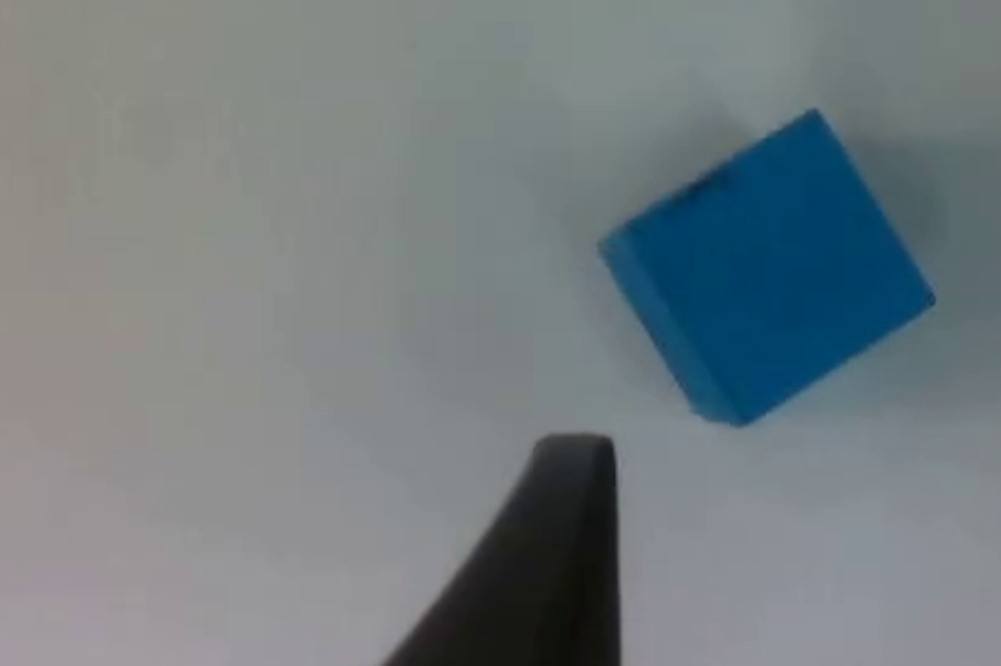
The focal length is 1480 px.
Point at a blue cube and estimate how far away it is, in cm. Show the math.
Pixel: (764, 270)
Opposite edges: (706, 176), (826, 372)
Span in pixels = √((826 − 706)² + (372 − 176)²) = 230 px
Physical span ≈ 4.7 cm
Depth = focal length × physical span ÷ span in pixels = 1480 × 4.7 ÷ 230 = 30.2 cm
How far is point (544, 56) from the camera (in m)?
0.36
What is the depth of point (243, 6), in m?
0.35
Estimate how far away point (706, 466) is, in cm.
34.4
